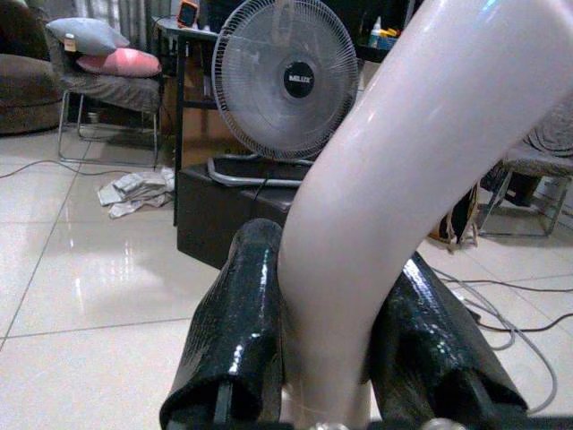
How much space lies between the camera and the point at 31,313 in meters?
0.861

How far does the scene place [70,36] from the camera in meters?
1.375

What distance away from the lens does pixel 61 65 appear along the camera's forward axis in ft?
4.730

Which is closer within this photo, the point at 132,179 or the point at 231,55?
the point at 231,55

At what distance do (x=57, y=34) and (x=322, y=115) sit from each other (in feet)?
3.627

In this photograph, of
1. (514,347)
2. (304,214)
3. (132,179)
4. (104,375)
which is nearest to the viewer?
(304,214)

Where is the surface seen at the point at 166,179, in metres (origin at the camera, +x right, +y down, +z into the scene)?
(-0.459, -0.114, 1.369)

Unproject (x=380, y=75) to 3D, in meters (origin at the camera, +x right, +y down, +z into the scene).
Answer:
(0.017, -0.024, 0.065)

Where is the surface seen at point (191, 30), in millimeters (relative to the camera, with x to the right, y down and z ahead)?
(-270, -499, 1011)

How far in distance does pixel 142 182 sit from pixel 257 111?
0.607 metres

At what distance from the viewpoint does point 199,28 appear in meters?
1.201

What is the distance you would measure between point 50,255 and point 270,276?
1.191 meters

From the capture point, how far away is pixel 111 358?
792 mm

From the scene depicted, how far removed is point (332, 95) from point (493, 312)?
84.1 cm

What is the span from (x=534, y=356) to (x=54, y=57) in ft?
6.375

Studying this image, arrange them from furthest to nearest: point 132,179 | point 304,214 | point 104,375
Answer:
point 132,179 → point 104,375 → point 304,214

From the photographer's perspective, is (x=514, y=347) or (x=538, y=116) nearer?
(x=538, y=116)

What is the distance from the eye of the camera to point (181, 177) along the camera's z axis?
1.045m

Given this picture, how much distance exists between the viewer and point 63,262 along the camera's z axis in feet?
3.351

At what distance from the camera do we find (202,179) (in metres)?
1.010

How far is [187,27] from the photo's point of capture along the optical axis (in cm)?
115.4

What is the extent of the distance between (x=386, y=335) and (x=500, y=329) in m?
1.237

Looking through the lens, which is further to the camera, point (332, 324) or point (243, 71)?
point (243, 71)
